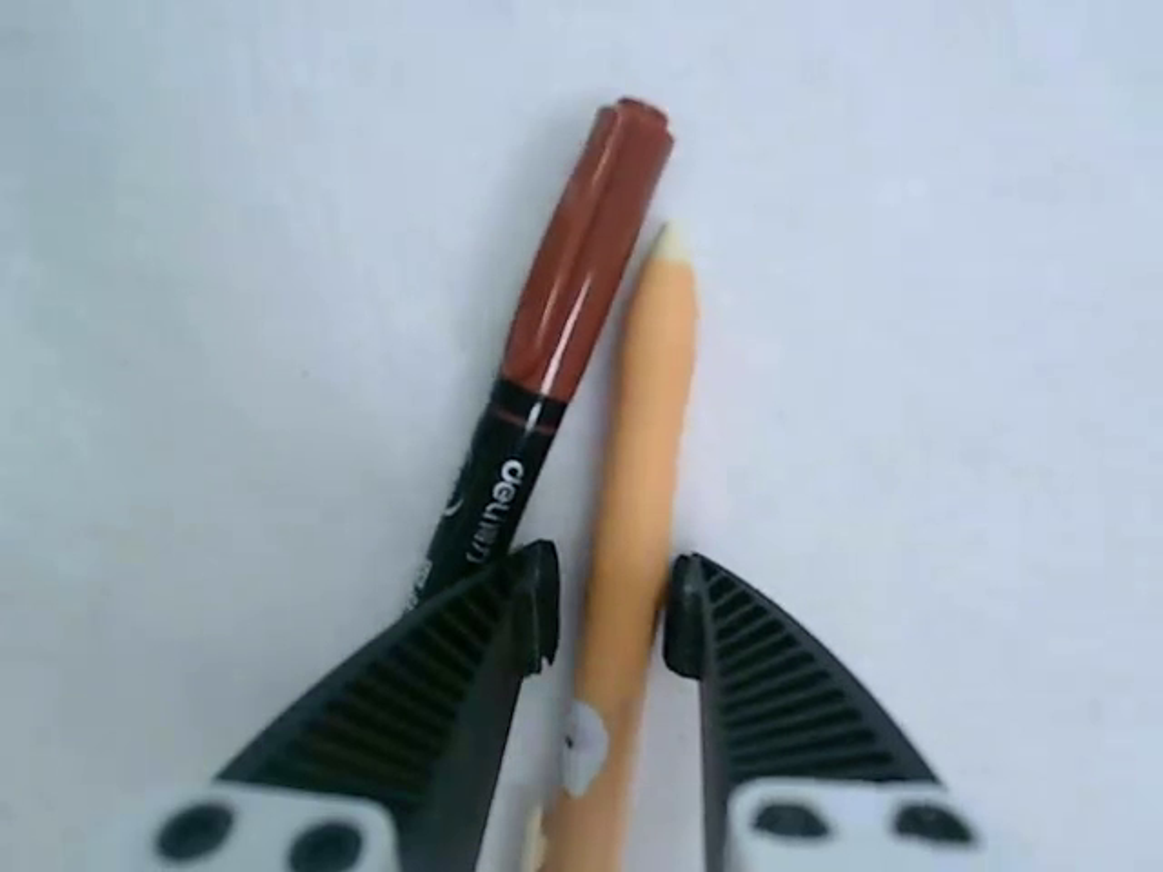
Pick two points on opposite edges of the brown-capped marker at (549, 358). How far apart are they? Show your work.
True span ≈ 1.4 cm
Opposite edges: (507, 342), (583, 372)
Apparent span = √((583 - 507)² + (372 - 342)²) = 82 px
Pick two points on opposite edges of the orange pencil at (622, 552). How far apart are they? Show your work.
True span ≈ 1.3 cm
Opposite edges: (592, 548), (668, 559)
Apparent span = √((668 - 592)² + (559 - 548)²) = 77 px
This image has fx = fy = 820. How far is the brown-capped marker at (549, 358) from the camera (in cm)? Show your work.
Depth = focal length · true span / apparent span = 820 · 1.4 / 82 = 14.0 cm
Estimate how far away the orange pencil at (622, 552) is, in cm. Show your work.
Depth = focal length · true span / apparent span = 820 · 1.3 / 77 = 13.8 cm
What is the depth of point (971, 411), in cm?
14.4
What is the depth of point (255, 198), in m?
0.14
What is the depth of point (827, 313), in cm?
14.2
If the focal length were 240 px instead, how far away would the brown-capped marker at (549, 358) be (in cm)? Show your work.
Depth = focal length · true span / apparent span = 240 · 1.4 / 82 = 4.1 cm
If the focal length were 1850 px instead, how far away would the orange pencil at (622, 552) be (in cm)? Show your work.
Depth = focal length · true span / apparent span = 1850 · 1.3 / 77 = 31.2 cm
